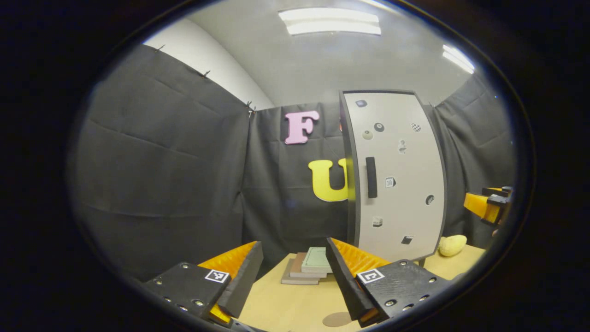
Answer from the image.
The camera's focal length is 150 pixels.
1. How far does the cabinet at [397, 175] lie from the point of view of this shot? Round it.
0.41 m
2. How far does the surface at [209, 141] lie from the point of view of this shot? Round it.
0.86 m
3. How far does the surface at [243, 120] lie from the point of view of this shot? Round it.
1.23 m
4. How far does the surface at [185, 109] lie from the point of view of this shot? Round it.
0.65 m
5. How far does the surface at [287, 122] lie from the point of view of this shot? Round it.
1.23 m
